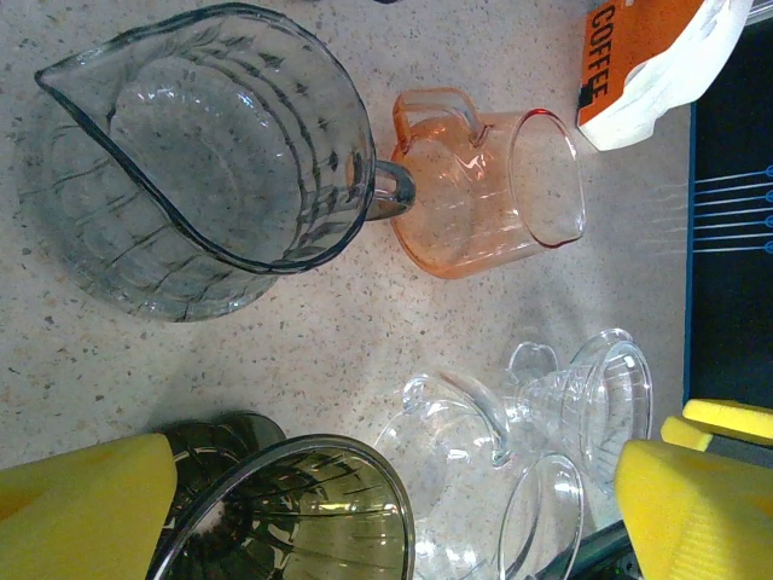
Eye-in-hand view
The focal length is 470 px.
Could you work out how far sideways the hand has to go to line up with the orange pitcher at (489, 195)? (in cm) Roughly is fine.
right 5 cm
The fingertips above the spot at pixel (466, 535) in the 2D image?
yes
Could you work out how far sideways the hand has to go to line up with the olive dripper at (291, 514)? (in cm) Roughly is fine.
left 4 cm
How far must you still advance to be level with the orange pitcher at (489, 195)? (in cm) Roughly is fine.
approximately 17 cm
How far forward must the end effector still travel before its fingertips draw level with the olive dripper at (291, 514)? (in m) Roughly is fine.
approximately 0.07 m
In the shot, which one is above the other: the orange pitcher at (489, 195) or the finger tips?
the orange pitcher at (489, 195)
